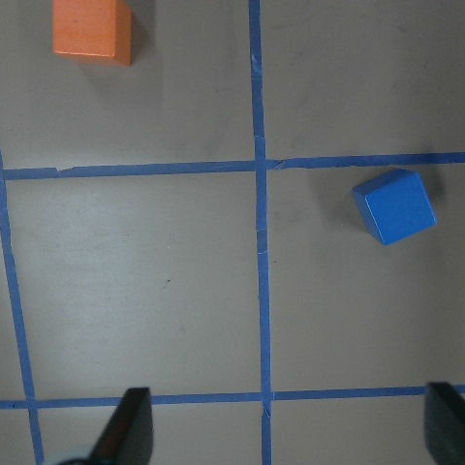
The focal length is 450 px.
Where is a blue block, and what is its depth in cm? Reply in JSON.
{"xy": [392, 202], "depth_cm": 37.4}
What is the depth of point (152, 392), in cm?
46.8
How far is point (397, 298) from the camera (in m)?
0.449
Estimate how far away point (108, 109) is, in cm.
40.8
